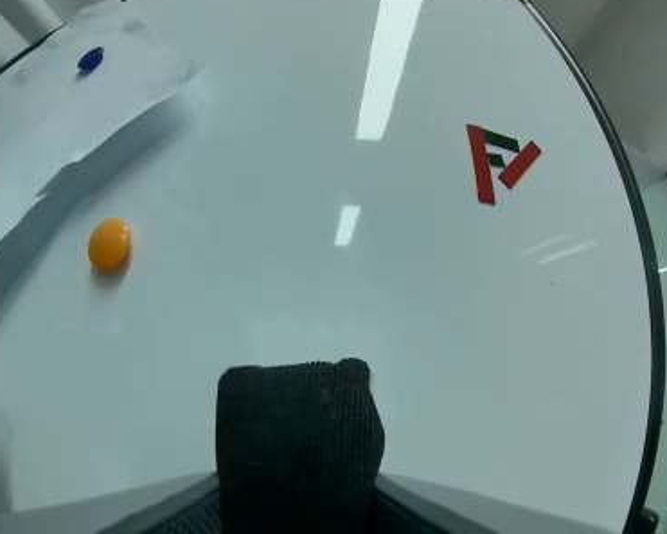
How far back from the lens is the spot at column 191, row 331? 12 cm.
How far back from the lens is the spot at column 186, row 329? 12 cm.
How far back from the lens is the spot at column 401, row 473? 10 cm.
How far back from the lens is the spot at column 308, row 488? 6 cm.
How far back from the lens is the spot at column 78, row 495? 8 cm.
How far back from the lens is the spot at column 96, row 468? 9 cm.
